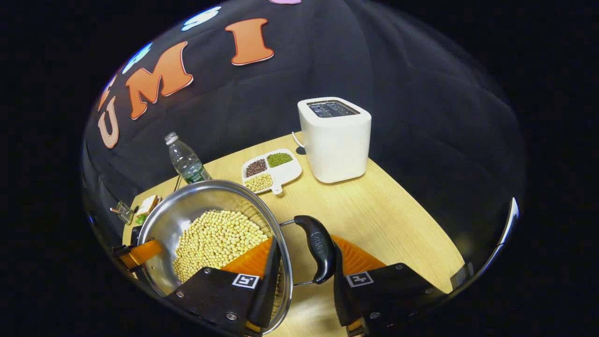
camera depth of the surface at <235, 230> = 7.1 inches
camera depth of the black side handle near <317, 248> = 4.0 inches
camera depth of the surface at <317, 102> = 13.4 inches
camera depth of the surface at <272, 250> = 4.0 inches
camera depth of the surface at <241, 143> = 22.8 inches
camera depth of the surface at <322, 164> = 10.8 inches
